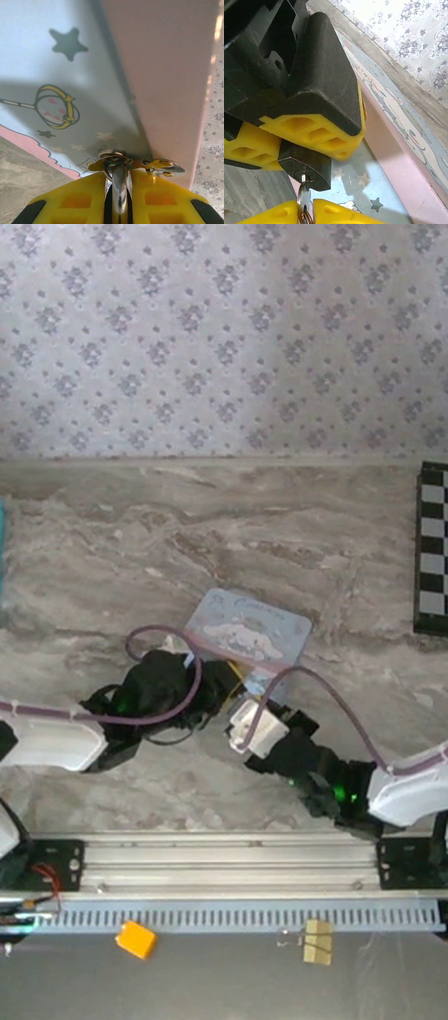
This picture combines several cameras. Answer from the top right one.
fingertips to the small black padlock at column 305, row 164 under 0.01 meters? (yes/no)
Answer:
No.
